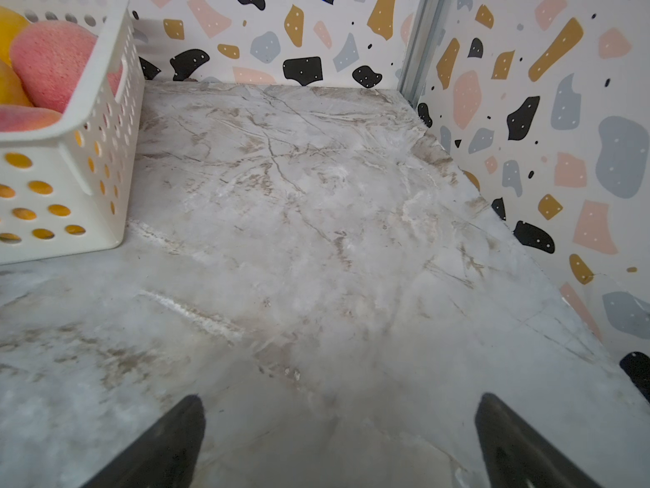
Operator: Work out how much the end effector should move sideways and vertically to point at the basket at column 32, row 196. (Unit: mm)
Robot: left 155 millimetres, up 47 millimetres
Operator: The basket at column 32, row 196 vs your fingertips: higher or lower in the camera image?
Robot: higher
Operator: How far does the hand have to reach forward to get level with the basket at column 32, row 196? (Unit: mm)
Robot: approx. 73 millimetres
